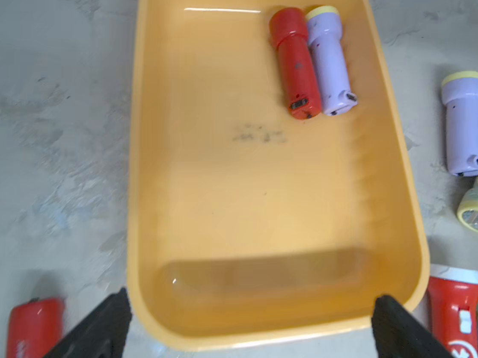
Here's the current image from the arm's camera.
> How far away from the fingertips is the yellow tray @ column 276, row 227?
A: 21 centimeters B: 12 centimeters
A
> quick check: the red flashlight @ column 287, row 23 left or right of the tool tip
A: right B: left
A
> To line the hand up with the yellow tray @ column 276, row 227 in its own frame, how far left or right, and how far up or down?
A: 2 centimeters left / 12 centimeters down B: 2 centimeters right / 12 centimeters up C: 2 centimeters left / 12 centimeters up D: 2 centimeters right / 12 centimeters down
D
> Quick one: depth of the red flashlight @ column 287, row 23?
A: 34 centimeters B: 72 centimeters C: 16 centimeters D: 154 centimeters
A
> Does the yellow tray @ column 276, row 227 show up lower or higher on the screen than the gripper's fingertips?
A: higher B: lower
A
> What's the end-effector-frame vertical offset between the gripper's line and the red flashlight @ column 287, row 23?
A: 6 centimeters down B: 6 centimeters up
B
